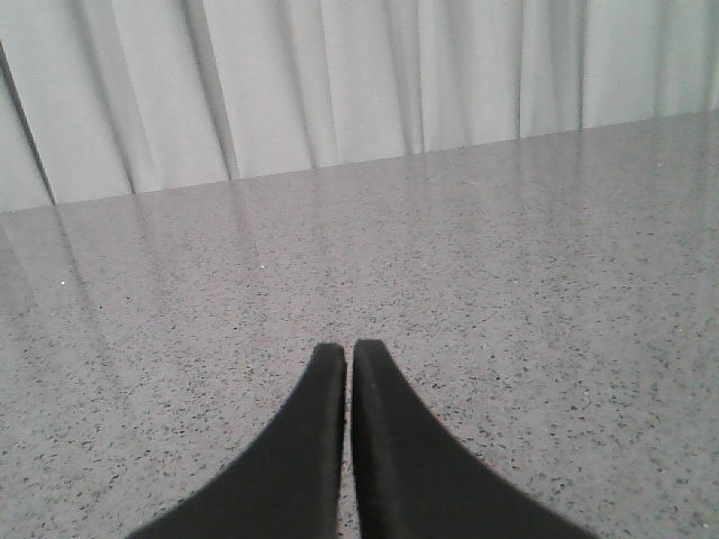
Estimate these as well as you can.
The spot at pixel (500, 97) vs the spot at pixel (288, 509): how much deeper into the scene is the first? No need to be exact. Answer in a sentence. The spot at pixel (500, 97) sits 66 centimeters further back.
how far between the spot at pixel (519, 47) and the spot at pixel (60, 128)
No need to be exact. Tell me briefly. Somewhere around 59 centimeters.
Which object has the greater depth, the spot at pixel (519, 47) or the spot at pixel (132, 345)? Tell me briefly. The spot at pixel (519, 47).
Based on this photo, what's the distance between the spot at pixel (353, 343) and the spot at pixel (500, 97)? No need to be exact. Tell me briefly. Estimated: 50 centimeters.
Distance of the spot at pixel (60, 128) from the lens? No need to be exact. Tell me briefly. About 70 centimeters from the camera.
